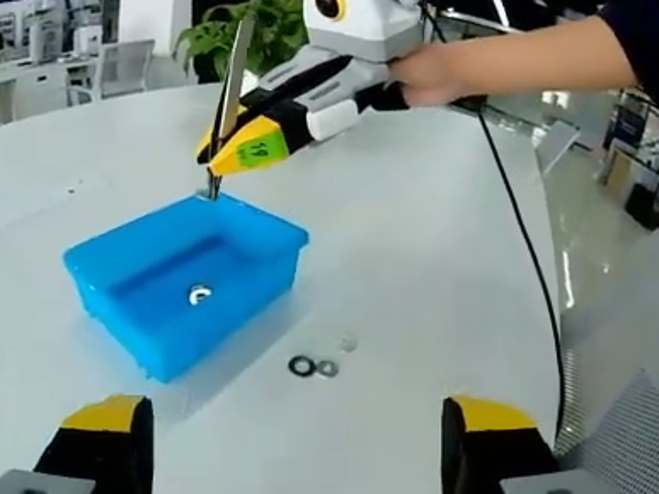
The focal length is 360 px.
Question: For this image, determine the depth of the spot at (113, 150).
Answer: The spot at (113, 150) sits about 20.6 inches away.

Question: depth of the spot at (157, 234)
Answer: It's 11.5 inches away.

Question: Tell which is farther away: the spot at (183, 278) or the spot at (312, 159).
Answer: The spot at (312, 159), it's more distant.

Question: I'd like the distance from the camera to the spot at (87, 251).
Answer: 9.1 inches from the camera.

Question: So which is further, the spot at (172, 464) or the spot at (339, 317)?
Answer: It's the spot at (339, 317).

